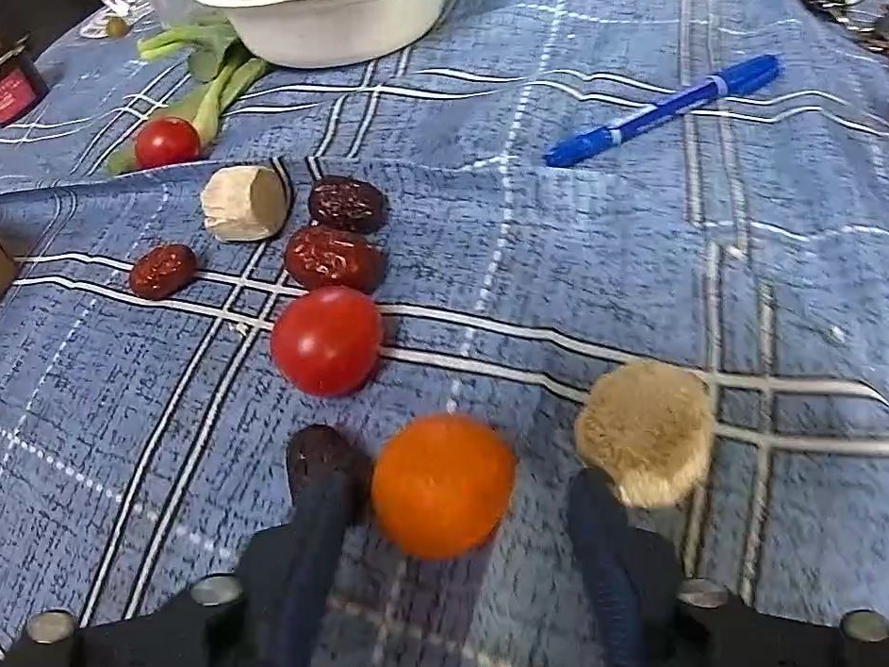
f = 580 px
the tangerine at (444, 485) est. width - 30 mm
the tomato at (326, 341) physical width - 31 mm
camera-nearest of the small dark jar at (6, 79) and the dark date at (321, 454) - the dark date
camera range to the pale chunk at (647, 433) - 118 mm
the tomato at (326, 341) or the blue pen at (666, 109) in front - the tomato
